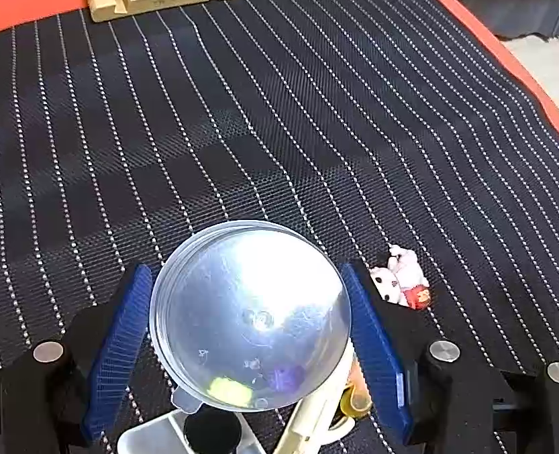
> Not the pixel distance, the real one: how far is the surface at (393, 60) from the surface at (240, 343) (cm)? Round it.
around 29 centimeters
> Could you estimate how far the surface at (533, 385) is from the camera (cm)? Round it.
around 7 centimeters
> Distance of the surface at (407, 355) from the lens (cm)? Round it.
around 8 centimeters
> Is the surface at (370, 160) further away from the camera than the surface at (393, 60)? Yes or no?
no
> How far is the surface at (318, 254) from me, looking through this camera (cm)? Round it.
around 11 centimeters
